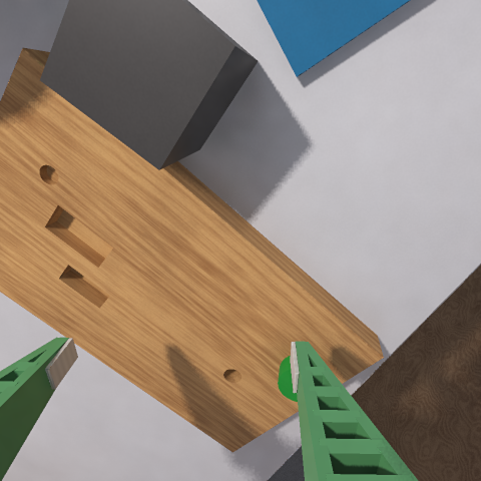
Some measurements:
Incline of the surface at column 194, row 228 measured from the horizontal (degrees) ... 0
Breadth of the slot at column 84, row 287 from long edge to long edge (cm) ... 1.1
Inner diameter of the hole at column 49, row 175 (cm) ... 0.8
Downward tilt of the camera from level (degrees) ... 63
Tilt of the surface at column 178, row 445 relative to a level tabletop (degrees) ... 0
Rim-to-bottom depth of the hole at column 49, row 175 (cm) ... 0.4
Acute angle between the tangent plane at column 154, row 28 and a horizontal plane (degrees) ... 0
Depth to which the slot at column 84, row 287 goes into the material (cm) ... 0.9
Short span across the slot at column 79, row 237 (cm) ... 1.4
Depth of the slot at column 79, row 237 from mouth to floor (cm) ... 0.8
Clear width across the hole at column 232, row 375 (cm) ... 0.9
